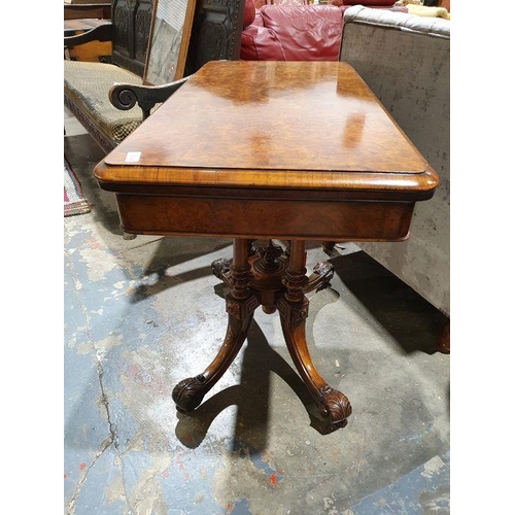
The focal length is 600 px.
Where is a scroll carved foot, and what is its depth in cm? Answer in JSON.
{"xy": [190, 392], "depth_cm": 124.6}
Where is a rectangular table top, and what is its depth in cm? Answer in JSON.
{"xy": [271, 135], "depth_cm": 95.5}
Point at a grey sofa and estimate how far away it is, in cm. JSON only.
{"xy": [423, 119], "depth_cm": 131.0}
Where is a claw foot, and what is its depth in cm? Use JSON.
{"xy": [335, 407], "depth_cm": 121.2}
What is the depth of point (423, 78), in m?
1.288
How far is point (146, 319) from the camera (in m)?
1.526
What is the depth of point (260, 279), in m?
1.327
